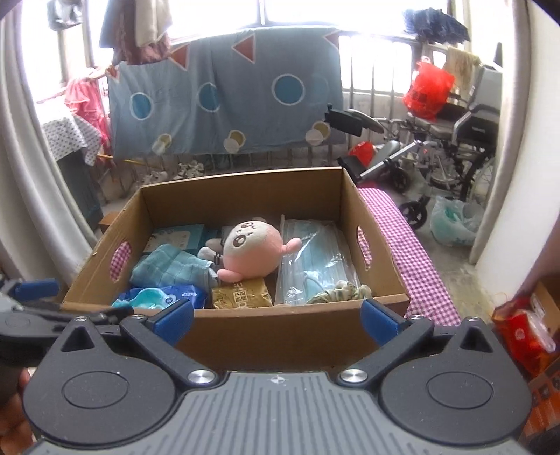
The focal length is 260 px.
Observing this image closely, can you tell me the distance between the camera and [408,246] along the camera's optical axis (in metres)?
0.430

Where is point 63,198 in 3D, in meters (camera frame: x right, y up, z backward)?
(-1.014, 0.193, -0.909)

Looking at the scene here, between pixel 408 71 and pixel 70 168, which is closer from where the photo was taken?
pixel 70 168

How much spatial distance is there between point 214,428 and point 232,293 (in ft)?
0.981

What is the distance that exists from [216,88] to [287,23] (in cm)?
67.2

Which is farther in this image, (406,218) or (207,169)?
(207,169)

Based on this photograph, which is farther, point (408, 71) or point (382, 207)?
point (408, 71)

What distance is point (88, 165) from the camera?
1249 millimetres

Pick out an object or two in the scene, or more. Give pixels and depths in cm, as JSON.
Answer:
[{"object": "pink plush toy", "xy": [253, 249], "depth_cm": 35.0}, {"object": "wheelchair", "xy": [451, 153], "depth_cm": 90.3}, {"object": "cardboard box", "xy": [280, 331], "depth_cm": 22.7}]

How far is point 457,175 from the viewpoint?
0.990 m

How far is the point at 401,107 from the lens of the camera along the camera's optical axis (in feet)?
4.890

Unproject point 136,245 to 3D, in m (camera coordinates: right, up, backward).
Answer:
(-0.249, -0.010, -0.409)

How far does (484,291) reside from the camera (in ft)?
2.717

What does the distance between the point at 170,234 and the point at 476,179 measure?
1.198m

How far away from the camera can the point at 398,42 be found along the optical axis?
1206 millimetres

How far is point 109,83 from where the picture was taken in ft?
4.516

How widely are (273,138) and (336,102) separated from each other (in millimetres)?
487

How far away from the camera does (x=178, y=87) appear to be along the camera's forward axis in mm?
1450
